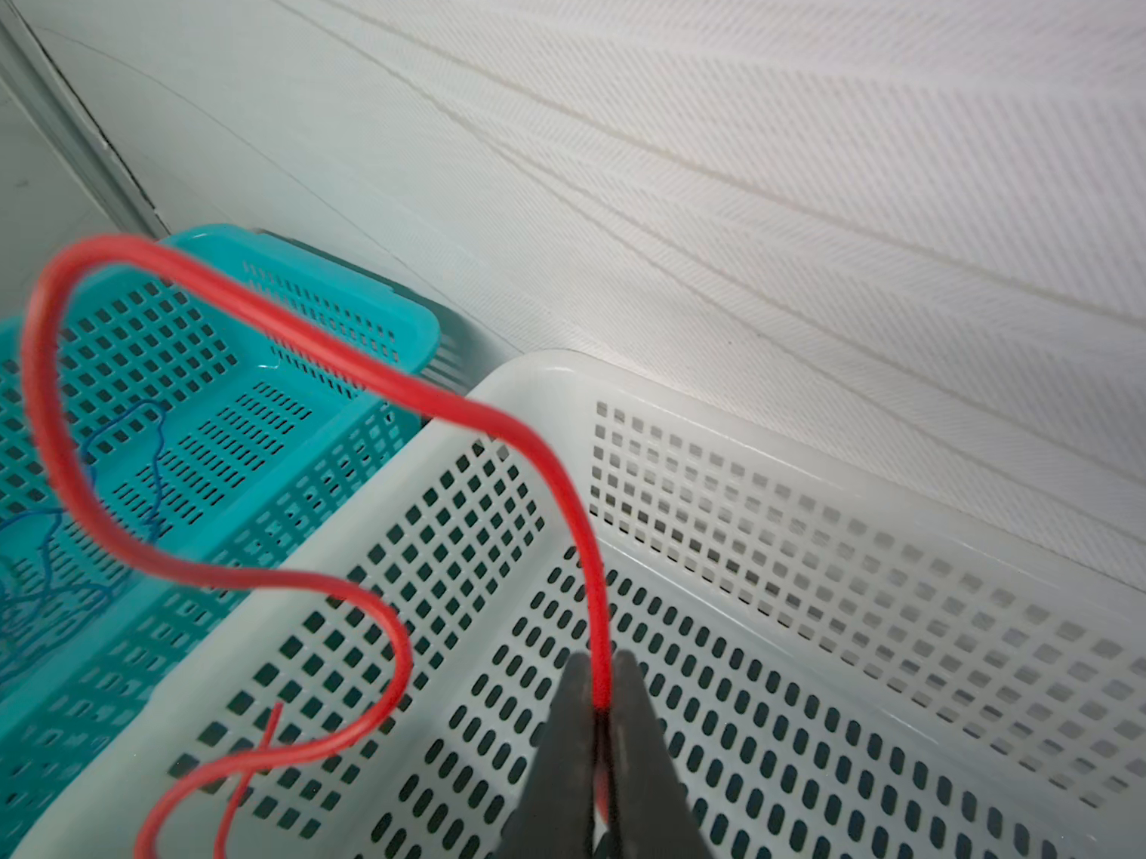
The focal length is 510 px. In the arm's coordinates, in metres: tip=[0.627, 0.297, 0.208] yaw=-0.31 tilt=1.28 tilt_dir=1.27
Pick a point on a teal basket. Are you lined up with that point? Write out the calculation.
Teal basket: pixel (20, 641)
Going straight down, the gripper lands at: (595, 681)
Offset right in the image ≈ -0.335 m
Offset up in the image ≈ 0.088 m
Image right, in the arm's axes = (cos(yaw), sin(yaw)) = (cos(-0.31), sin(-0.31)) = (0.952, -0.305)
Image up, in the arm's axes = (-sin(yaw), cos(yaw)) = (0.305, 0.952)
Move = offset right × image right + offset up × image up = -0.335 × (0.952, -0.305) + 0.088 × (0.305, 0.952) = (-0.292, 0.186) m
Target = tip + move = (0.627, 0.297) + (-0.292, 0.186) = (0.335, 0.483) m
Distance to move = √((-0.292)² + 0.186²) = 0.346 m
Lined up (within 0.02 m)? 0.346 ≥ 0.02, so no
